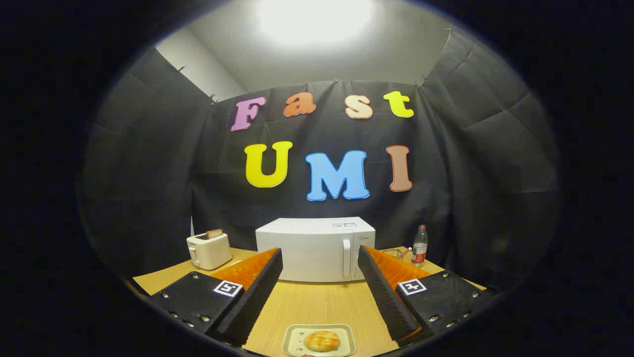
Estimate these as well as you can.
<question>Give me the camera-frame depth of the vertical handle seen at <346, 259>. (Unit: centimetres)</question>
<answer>47.0</answer>
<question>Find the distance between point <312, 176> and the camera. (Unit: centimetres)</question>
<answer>89.2</answer>
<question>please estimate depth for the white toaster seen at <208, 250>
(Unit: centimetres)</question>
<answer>48.6</answer>
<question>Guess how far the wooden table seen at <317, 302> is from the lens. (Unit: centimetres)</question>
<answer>36.7</answer>
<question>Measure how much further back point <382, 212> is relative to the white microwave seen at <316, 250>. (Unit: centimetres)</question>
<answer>34.5</answer>
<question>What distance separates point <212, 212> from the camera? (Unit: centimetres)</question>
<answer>85.3</answer>
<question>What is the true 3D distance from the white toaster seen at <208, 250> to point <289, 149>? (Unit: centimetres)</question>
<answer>74.3</answer>
